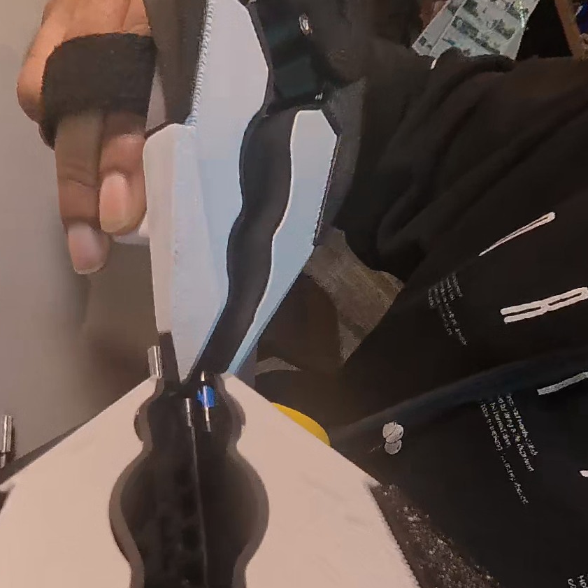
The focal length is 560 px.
Of the two, the spot at pixel (514,348) and the spot at pixel (229,163), the one nearest the camera is the spot at pixel (229,163).
The real-world distance between the spot at pixel (514,348) and the spot at pixel (498,231) is approximately 8.8 cm.
Taking depth into account, the spot at pixel (229,163) and the spot at pixel (414,500) are 18.7 cm apart.
Along the camera's viewing axis, the spot at pixel (414,500) is 26.8 cm out.
